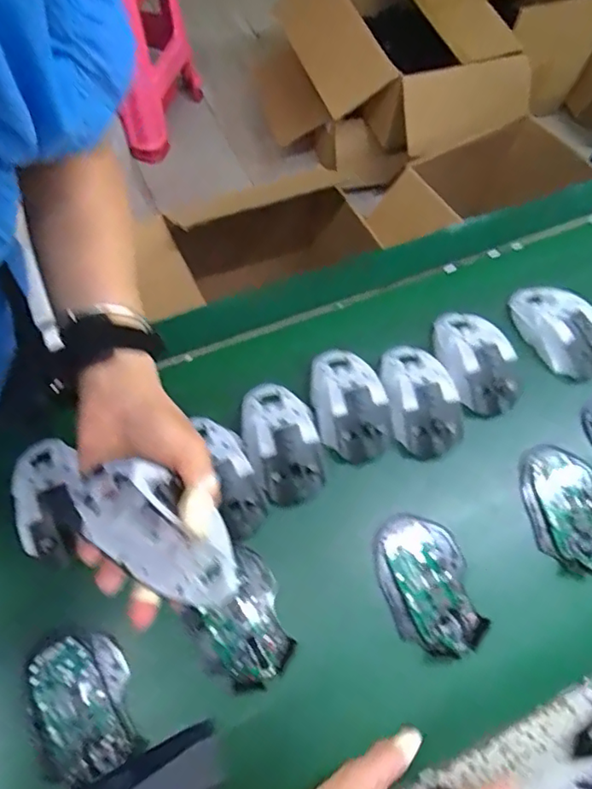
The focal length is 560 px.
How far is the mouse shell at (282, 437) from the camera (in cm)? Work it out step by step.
Edge pixels: (263, 384), (302, 503)
True size ≈ 11.4 cm
Size in the image = sqrt((302 - 263)^2 + (503 - 384)^2) = 125 px
Distance from the camera = focal length * true size / size in the image = 560 * 11.4 / 125 = 51.1 cm
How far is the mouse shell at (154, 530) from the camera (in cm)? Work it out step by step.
Edge pixels: (88, 472), (236, 594)
True size ≈ 12.2 cm
Size in the image = sqrt((236 - 88)^2 + (594 - 472)^2) = 192 px
Distance from the camera = focal length * true size / size in the image = 560 * 12.2 / 192 = 35.6 cm
